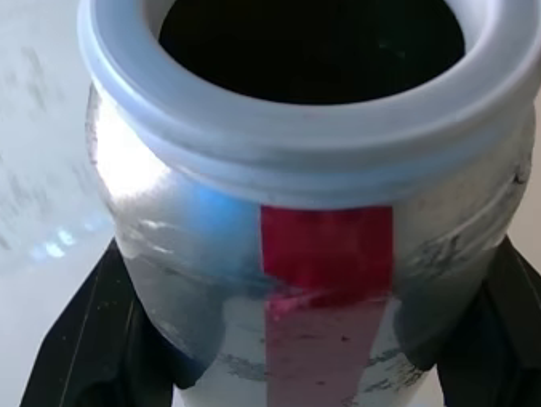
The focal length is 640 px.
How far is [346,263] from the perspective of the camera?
0.204 feet

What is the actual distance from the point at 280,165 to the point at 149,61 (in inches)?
0.66

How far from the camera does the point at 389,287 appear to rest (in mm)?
66

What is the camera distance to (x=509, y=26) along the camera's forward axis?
0.06m

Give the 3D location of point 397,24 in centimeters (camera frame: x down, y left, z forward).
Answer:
(-2.3, -1.6, 8.1)

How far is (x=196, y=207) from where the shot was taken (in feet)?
0.20

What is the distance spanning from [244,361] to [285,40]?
0.04 metres

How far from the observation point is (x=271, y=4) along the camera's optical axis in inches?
3.23

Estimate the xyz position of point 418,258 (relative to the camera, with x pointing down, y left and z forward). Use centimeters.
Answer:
(0.6, -1.5, 6.4)

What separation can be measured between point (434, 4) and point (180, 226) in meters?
0.04

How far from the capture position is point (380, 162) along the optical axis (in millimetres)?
54

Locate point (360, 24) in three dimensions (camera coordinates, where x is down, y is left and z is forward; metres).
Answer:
(-0.024, -0.012, 0.084)

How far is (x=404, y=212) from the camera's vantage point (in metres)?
0.06

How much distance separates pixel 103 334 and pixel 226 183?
0.04 m

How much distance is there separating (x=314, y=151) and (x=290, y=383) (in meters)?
0.04

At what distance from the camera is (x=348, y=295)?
65 millimetres

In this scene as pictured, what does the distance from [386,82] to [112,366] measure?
0.05 meters

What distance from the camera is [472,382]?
0.291 ft
